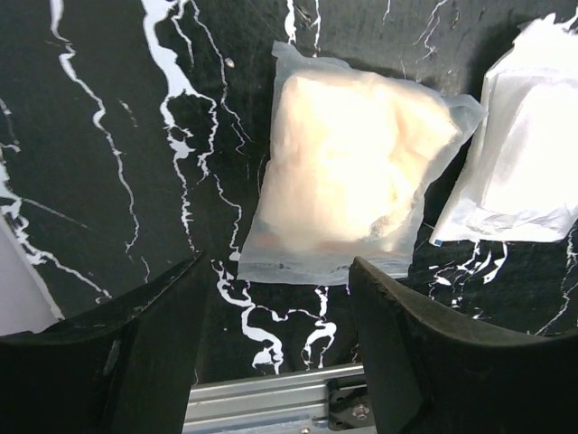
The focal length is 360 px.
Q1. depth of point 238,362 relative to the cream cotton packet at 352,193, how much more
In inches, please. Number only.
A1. 3.9

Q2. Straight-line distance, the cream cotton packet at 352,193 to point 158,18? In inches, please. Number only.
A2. 4.2

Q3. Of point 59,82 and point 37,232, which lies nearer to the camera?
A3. point 59,82

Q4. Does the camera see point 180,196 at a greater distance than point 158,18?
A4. yes

